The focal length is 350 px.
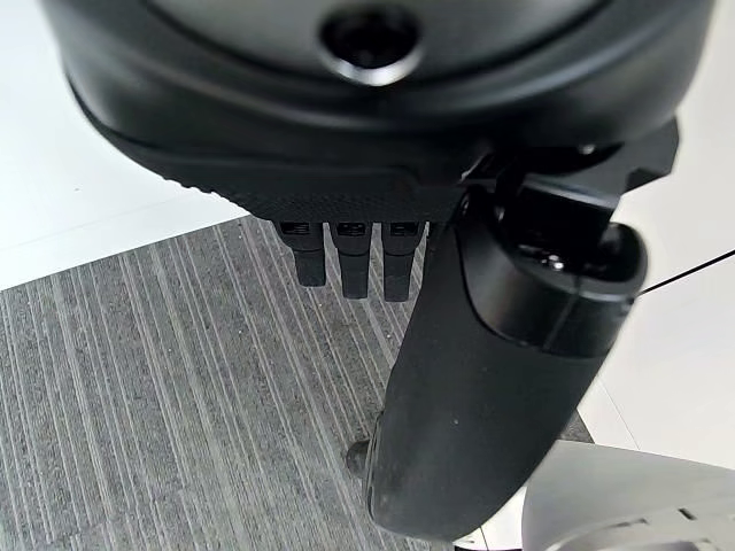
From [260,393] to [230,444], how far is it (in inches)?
3.35

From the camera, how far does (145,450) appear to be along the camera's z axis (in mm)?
527

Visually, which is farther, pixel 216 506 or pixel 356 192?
pixel 216 506

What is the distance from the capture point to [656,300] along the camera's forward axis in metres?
0.411

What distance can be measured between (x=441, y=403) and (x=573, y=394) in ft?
0.085

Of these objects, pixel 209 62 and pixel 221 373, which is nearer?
pixel 209 62

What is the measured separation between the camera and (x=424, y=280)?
7.3cm

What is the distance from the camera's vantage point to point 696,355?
0.388 m

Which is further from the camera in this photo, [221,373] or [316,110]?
[221,373]

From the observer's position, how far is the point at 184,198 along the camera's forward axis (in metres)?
0.564

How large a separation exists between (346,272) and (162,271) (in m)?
0.563

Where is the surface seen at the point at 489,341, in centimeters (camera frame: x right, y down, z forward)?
(1.9, 1.0, 6.4)

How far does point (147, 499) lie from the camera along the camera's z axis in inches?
20.26

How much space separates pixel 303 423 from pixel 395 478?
491 mm

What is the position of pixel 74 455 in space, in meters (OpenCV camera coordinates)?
(-0.469, 0.250, 0.522)

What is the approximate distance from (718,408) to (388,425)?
48.1 cm

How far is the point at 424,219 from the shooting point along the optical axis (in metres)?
0.077

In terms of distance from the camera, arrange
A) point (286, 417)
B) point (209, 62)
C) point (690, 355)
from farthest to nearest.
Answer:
1. point (286, 417)
2. point (690, 355)
3. point (209, 62)

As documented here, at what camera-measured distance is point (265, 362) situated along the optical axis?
566 millimetres

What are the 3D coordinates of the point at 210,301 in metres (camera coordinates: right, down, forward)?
(-0.291, 0.020, 0.585)

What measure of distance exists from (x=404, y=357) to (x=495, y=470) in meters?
0.033

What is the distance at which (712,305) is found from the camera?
35.5cm

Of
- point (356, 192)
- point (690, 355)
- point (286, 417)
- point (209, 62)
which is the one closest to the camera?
point (209, 62)
